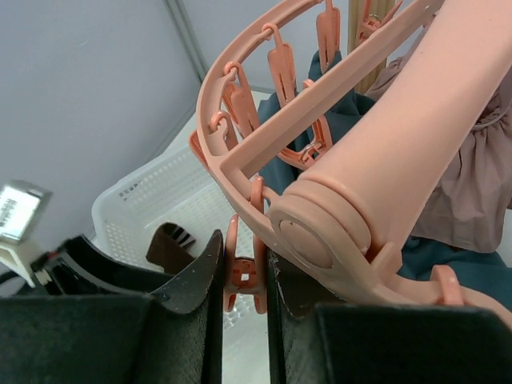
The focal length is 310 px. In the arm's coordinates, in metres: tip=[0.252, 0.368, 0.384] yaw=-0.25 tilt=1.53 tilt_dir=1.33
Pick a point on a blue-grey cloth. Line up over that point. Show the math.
Blue-grey cloth: at (482, 272)
Where the gripper would land: (248, 237)
Offset right in the picture: about 0.235 m
Offset up in the picture: about 0.087 m, ignoring height (the point only appears below the landing spot because of the viewpoint)
Picture right, in the arm's axes = (cos(yaw), sin(yaw)) = (cos(-0.25), sin(-0.25)) = (0.969, -0.247)
Picture up, in the arm's axes = (-sin(yaw), cos(yaw)) = (0.247, 0.969)
Move = offset right * picture right + offset up * picture up = 0.235 * (0.969, -0.247) + 0.087 * (0.247, 0.969) = (0.249, 0.026) m
Goal = tip + move = (0.252, 0.368) + (0.249, 0.026) = (0.501, 0.394) m
Distance to move = sqrt(0.249^2 + 0.026^2) = 0.250 m
Lined up to begin with (within 0.02 m)? 0.250 >= 0.02, so no
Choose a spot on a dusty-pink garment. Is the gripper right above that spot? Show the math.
Dusty-pink garment: at (462, 215)
Where the gripper would land: (248, 237)
Offset right in the picture: about 0.204 m
Offset up in the picture: about 0.127 m
Picture right, in the arm's axes = (cos(yaw), sin(yaw)) = (cos(-0.25), sin(-0.25)) = (0.969, -0.247)
Picture up, in the arm's axes = (-sin(yaw), cos(yaw)) = (0.247, 0.969)
Move = offset right * picture right + offset up * picture up = 0.204 * (0.969, -0.247) + 0.127 * (0.247, 0.969) = (0.229, 0.073) m
Goal = tip + move = (0.252, 0.368) + (0.229, 0.073) = (0.481, 0.441) m
Distance to move = sqrt(0.229^2 + 0.073^2) = 0.240 m
Lined up (within 0.02 m)? 0.240 >= 0.02, so no
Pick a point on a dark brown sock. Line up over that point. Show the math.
Dark brown sock: at (166, 252)
Where the gripper would land: (248, 237)
Offset right in the picture: about -0.215 m
Offset up in the picture: about 0.165 m, ignoring height (the point only appears below the landing spot because of the viewpoint)
Picture right, in the arm's axes = (cos(yaw), sin(yaw)) = (cos(-0.25), sin(-0.25)) = (0.969, -0.247)
Picture up, in the arm's axes = (-sin(yaw), cos(yaw)) = (0.247, 0.969)
Move = offset right * picture right + offset up * picture up = -0.215 * (0.969, -0.247) + 0.165 * (0.247, 0.969) = (-0.168, 0.213) m
Goal = tip + move = (0.252, 0.368) + (-0.168, 0.213) = (0.084, 0.581) m
Distance to move = sqrt((-0.168)^2 + 0.213^2) = 0.271 m
Lined up to begin with (within 0.02 m)? 0.271 >= 0.02, so no
